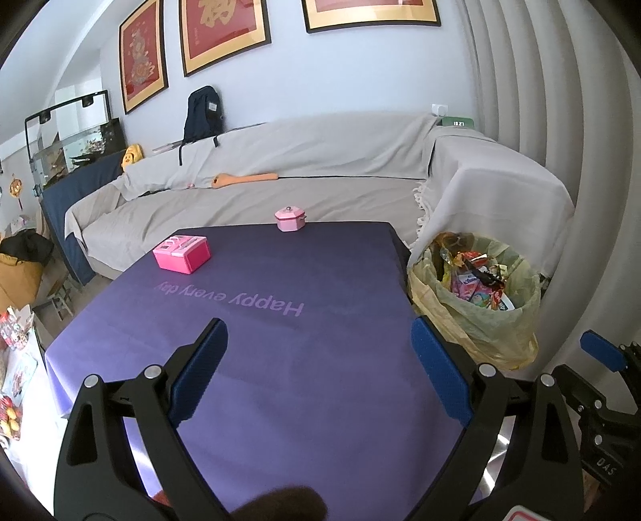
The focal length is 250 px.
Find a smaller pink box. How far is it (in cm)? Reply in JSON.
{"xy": [291, 219], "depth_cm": 52.8}
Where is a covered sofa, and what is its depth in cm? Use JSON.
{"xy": [321, 160], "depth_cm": 104.9}
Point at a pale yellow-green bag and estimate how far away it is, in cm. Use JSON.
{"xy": [492, 321], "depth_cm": 25.2}
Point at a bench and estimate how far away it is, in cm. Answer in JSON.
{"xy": [281, 361], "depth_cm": 24.1}
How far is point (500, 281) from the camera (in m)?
0.306
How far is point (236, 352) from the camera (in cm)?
25.5
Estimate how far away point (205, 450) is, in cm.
14.9
